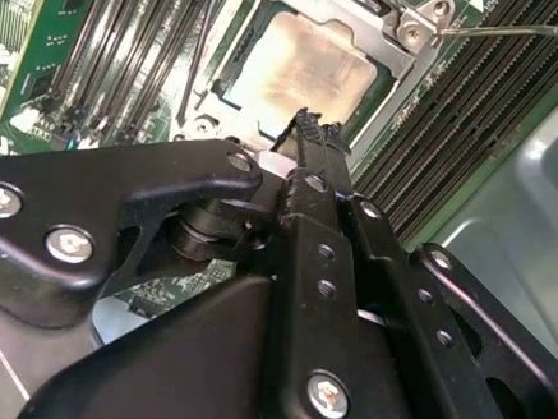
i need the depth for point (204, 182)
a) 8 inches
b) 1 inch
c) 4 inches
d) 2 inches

c

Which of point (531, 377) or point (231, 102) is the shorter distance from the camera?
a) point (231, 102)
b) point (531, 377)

b

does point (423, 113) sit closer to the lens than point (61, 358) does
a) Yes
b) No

b

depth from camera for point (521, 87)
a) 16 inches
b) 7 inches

b

